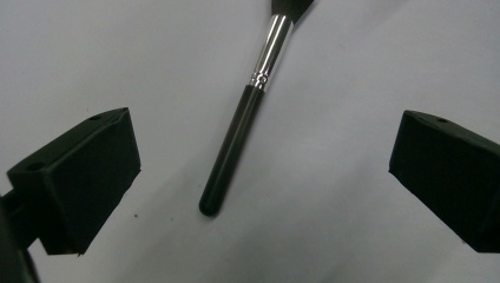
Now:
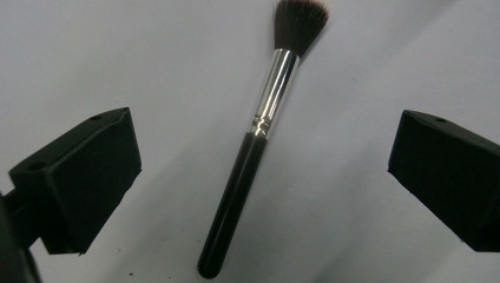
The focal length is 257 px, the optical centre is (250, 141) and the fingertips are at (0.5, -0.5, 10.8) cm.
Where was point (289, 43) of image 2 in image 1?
[285, 8]
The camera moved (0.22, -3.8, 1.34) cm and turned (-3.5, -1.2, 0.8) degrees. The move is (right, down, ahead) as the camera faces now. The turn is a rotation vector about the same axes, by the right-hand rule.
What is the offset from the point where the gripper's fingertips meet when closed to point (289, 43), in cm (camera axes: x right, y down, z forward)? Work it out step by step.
Match in image 1: (285, 8)
Lens distortion: small
Corrected for the turn = (285, 8) rotated by (3.5, 1.2, -0.8) degrees = (290, -14)
Shift in y = -14 − 43 = -57 px
Pixels from centre = -14 − 141 = -155 px
Depth = (focal length × move down − pixels from centre × move ahead) ÷ shift = (257 × (-3.8) − (-155) × 1.34) ÷ (-57) = (-976.6 − (-207.7)) ÷ (-57) = -768.9 ÷ (-57) = 13.5 cm
Right of the camera = (x − centre x) × depth ÷ focal length = (289 − 250) × 13.5 ÷ 257 = 2.0 cm
Down from the camera = (y − centre y) × depth ÷ focal length = (43 − 141) × 13.5 ÷ 257 = -5.1 cm
From the fingertips = (right, down, depth) − fingertips = (2.0, -5.1, 13.5) − (0.5, -0.5, 10.8) = (1.5, -4.6, 2.7) cm
Between the fingers? no
